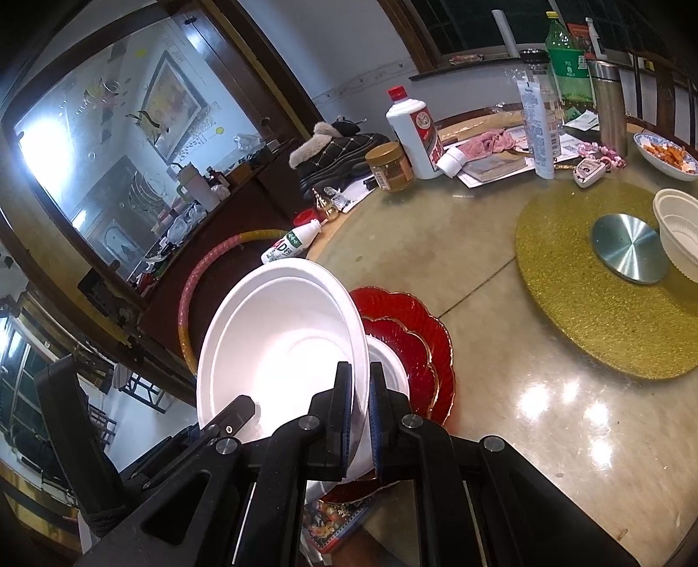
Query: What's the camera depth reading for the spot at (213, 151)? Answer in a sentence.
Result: It's about 111.4 cm away.
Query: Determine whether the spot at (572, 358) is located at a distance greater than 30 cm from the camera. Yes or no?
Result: no
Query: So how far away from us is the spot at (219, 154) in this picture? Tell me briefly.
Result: Close to 114.5 cm.
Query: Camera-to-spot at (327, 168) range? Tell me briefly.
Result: Estimated at 60.2 cm.
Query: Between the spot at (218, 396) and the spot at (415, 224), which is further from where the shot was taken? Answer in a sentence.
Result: That's the spot at (415, 224).
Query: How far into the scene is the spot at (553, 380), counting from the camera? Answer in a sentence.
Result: The depth is 19.8 cm.
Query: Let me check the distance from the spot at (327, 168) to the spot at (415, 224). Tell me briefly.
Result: 31.2 cm or so.
